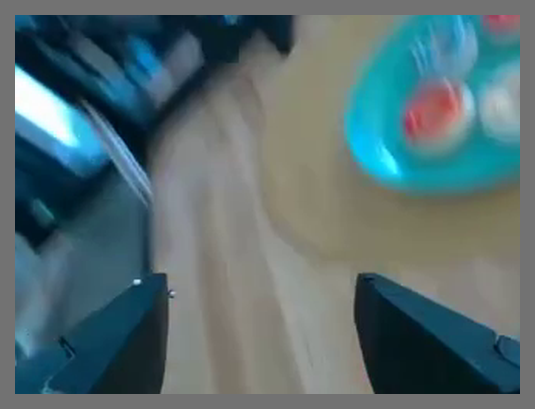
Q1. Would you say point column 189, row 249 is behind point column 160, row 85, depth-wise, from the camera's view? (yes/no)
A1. no

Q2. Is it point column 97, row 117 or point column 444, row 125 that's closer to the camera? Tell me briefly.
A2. Should be point column 444, row 125.

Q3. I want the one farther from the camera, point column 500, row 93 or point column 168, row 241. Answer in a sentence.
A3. Point column 168, row 241 sits farther back.

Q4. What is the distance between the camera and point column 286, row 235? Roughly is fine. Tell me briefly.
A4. Approximately 42 cm.

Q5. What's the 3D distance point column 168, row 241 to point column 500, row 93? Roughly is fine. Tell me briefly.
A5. ~36 cm

